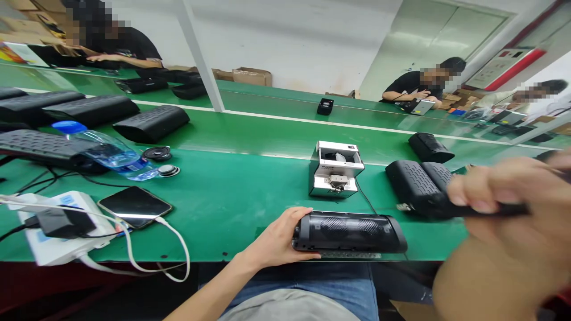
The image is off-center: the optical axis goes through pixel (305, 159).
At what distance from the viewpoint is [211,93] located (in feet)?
2.292

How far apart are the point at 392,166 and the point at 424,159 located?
0.271 m

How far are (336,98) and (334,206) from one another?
5.057 feet

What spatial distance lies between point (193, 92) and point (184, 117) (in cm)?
38.1

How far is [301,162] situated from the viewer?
0.548 meters

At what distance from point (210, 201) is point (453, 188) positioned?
49.1cm

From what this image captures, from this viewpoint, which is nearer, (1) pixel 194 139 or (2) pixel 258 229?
(2) pixel 258 229

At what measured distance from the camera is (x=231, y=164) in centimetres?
49.2

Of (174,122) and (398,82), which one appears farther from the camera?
(398,82)

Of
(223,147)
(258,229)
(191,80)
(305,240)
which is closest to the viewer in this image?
(305,240)

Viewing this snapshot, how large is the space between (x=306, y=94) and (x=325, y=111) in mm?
576

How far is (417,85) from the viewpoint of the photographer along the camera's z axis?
1.381 meters

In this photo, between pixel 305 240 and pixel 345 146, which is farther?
pixel 345 146

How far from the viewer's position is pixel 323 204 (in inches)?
16.61

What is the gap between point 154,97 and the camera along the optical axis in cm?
91.4

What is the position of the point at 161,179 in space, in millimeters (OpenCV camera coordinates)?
(-433, 79, 422)

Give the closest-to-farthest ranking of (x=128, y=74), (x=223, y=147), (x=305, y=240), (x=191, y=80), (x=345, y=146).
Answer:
(x=305, y=240), (x=345, y=146), (x=223, y=147), (x=191, y=80), (x=128, y=74)

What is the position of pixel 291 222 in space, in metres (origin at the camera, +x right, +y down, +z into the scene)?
(-0.026, 0.169, 0.285)

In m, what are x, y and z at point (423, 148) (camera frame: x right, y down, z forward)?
(0.593, -0.076, 0.695)

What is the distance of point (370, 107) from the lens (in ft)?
4.973

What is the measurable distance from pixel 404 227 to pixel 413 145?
615 millimetres

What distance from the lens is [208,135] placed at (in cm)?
68.7

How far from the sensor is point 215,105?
752 millimetres
